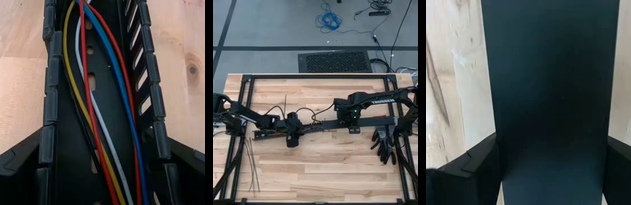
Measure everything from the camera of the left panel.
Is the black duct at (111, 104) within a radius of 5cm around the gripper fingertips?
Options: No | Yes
Yes
